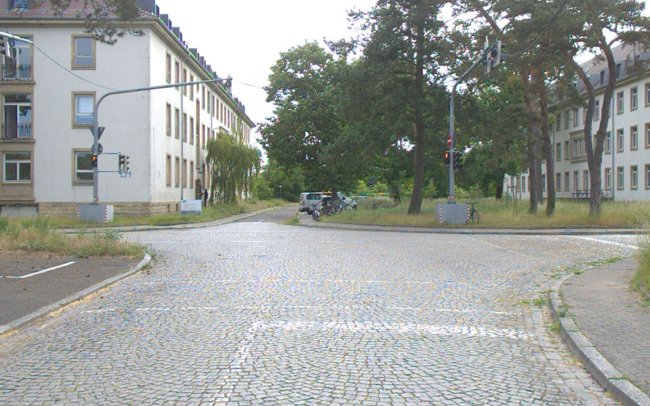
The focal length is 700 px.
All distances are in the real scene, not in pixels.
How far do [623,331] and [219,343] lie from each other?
438 centimetres

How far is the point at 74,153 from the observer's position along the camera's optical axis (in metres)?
44.5

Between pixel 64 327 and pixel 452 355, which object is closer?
pixel 452 355

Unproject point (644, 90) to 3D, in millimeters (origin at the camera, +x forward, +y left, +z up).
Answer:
(62534, -28813, 9665)

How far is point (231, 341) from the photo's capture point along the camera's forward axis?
7374 mm

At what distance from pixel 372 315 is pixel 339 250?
1067cm

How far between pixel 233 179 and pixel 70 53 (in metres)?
21.9

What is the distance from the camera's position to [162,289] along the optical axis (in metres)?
11.6

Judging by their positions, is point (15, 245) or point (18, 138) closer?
point (15, 245)

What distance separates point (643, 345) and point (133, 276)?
387 inches

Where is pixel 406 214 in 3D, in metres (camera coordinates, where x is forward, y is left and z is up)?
(39.12, -4.54, -0.63)

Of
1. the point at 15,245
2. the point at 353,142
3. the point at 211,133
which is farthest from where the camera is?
the point at 211,133

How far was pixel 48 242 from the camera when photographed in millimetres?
17209

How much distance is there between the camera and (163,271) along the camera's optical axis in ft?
47.5

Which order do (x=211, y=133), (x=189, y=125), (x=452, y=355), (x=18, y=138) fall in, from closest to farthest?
(x=452, y=355) < (x=18, y=138) < (x=189, y=125) < (x=211, y=133)

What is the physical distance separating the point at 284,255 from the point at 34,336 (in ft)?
32.8

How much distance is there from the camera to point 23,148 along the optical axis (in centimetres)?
4444

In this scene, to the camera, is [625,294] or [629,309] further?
[625,294]

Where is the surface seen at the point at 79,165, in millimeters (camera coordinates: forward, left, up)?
(47447, 16603, 2388)

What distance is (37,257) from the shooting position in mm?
15963

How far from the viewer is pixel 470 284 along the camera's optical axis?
12.4 meters

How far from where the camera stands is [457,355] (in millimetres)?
6846

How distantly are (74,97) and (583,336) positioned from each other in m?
42.1
